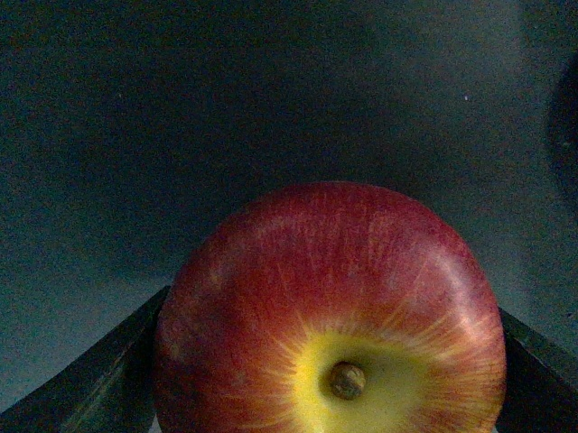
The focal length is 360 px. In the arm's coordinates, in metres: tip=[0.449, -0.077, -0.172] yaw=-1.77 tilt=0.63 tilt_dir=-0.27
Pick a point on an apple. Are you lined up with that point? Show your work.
Apple: at (334, 310)
Spot straight below the gripper: (317, 301)
Error right in the image ≈ -0.002 m
Error up in the image ≈ 0.003 m
Image right, in the arm's axes = (cos(yaw), sin(yaw)) = (cos(-1.77), sin(-1.77)) = (-0.198, -0.980)
Image up, in the arm's axes = (-sin(yaw), cos(yaw)) = (0.980, -0.198)
Move = error right * image right + error up * image up = -0.002 * (-0.198, -0.980) + 0.003 * (0.980, -0.198) = (0.003, 0.001) m
Goal = tip + move = (0.449, -0.077) + (0.003, 0.001) = (0.452, -0.076) m
Length of the move = sqrt(0.003^2 + 0.001^2) = 0.003 m
Lined up (within 0.02 m)? 0.003 < 0.02, so yes
